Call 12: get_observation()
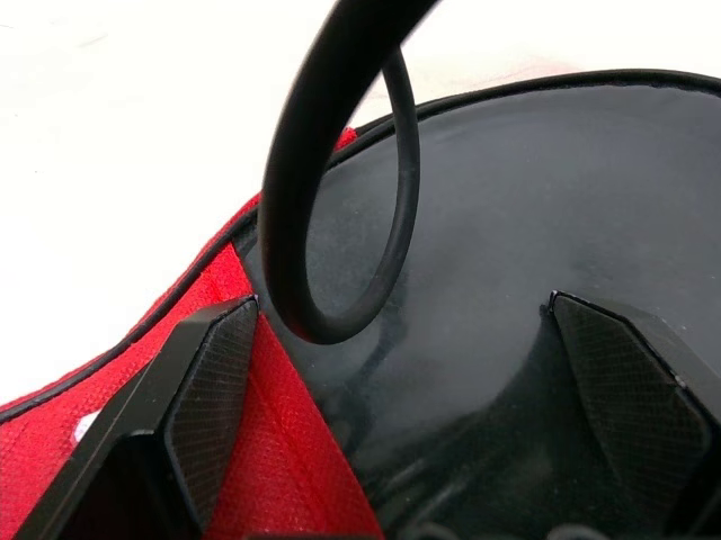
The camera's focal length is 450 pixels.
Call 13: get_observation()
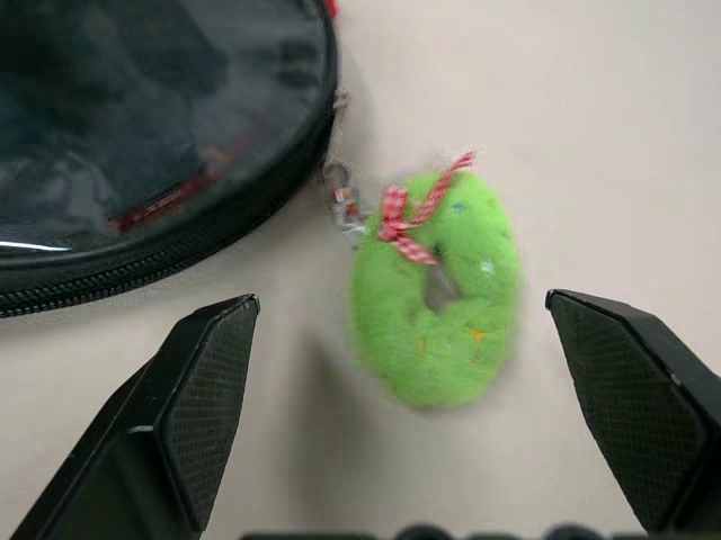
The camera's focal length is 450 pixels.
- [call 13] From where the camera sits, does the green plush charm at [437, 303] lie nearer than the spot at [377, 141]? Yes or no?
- Yes.
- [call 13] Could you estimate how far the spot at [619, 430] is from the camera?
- ~74 millimeters.
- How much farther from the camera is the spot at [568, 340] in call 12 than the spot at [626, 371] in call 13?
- 21 millimeters.
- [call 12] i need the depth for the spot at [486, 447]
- ~88 millimeters.
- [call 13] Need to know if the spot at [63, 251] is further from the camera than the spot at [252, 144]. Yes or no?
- No.
